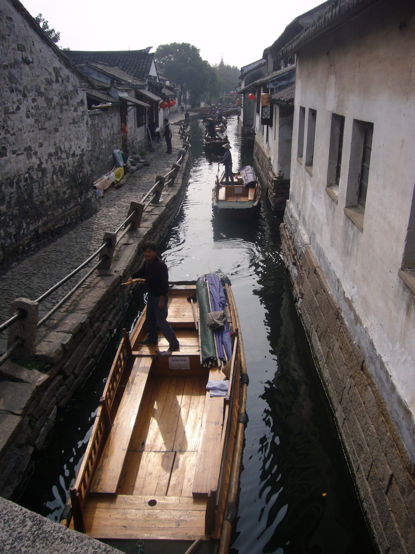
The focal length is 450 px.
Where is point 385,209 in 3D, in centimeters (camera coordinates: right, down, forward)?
(189, -71, 480)

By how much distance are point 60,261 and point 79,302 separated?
2241 mm

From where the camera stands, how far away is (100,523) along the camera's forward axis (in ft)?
14.7

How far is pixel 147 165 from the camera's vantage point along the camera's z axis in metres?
22.9

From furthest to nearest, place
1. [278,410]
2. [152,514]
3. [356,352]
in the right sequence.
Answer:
[278,410], [356,352], [152,514]

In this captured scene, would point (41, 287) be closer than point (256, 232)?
Yes

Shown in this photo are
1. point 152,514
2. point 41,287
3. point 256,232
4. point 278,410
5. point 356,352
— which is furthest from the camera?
point 256,232

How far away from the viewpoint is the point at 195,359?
6.81 m

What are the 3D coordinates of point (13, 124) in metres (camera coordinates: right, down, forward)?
(-4.21, -3.31, 9.83)

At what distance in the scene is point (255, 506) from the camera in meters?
5.52

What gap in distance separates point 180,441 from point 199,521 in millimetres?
1298

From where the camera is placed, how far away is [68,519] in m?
4.26

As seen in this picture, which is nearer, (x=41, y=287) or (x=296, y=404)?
(x=296, y=404)

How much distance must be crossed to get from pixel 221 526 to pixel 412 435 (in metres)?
1.96

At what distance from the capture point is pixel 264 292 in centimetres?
1123

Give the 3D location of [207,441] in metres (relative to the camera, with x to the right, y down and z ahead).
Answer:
(0.00, 1.92, 5.30)

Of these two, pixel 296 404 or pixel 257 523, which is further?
pixel 296 404

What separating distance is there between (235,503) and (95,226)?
999cm

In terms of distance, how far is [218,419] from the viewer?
564 cm

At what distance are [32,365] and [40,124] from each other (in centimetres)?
707

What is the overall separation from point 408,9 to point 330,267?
155 inches

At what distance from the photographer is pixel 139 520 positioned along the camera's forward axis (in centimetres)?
449

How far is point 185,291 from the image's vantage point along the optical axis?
9094 millimetres
